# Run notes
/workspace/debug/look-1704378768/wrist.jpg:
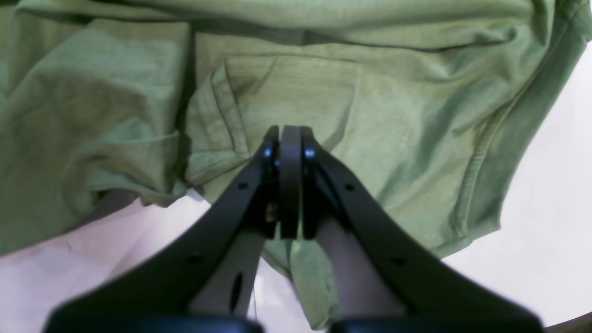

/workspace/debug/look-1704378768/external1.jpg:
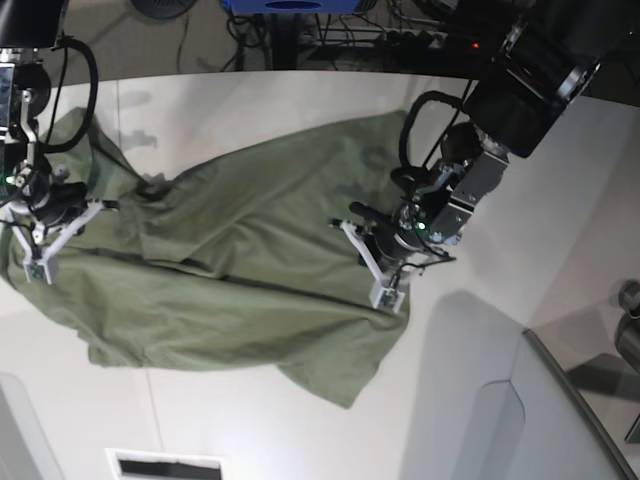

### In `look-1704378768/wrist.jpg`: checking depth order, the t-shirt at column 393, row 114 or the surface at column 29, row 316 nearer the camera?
The t-shirt at column 393, row 114

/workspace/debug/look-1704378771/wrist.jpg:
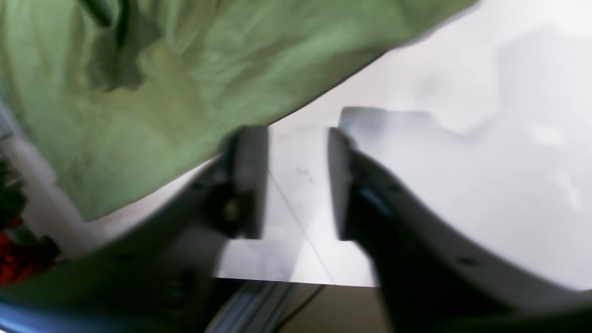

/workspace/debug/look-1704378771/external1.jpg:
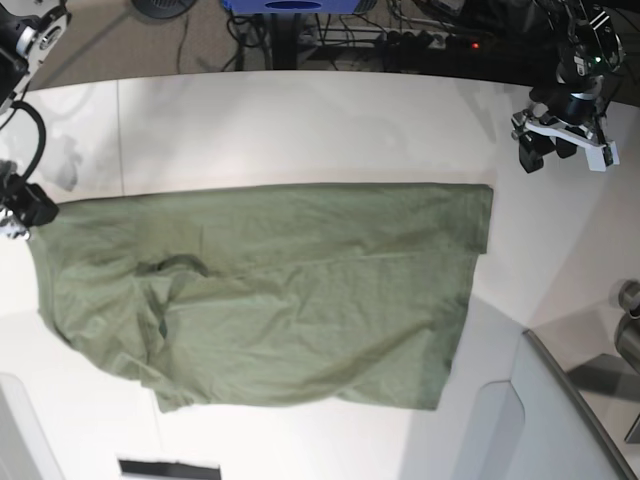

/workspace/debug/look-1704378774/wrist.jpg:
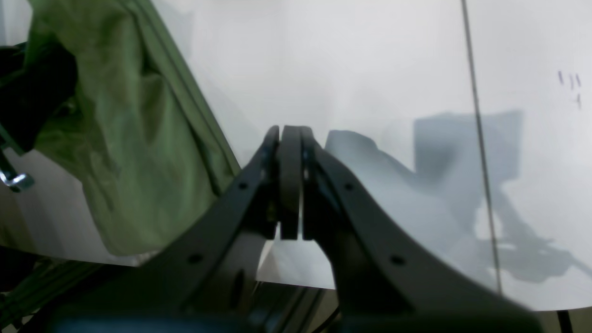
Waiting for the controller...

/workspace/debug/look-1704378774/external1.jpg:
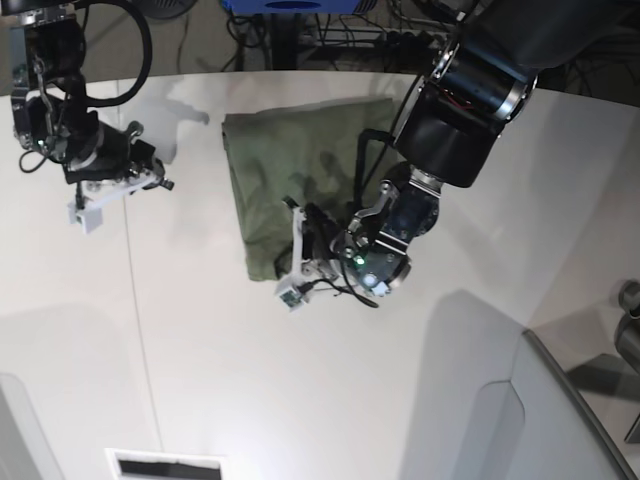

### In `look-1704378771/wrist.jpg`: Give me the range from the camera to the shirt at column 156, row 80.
23.7 cm

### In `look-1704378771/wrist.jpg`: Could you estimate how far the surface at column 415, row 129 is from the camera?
15.2 cm

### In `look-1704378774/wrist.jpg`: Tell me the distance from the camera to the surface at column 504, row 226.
13.6 cm

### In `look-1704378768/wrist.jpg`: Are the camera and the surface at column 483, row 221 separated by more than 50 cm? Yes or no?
No

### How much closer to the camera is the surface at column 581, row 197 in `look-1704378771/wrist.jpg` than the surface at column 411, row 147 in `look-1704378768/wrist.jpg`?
6.5 cm

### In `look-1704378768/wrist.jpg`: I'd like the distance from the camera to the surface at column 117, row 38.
17.0 cm

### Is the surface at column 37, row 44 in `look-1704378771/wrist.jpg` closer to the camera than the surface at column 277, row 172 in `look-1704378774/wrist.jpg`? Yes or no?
No

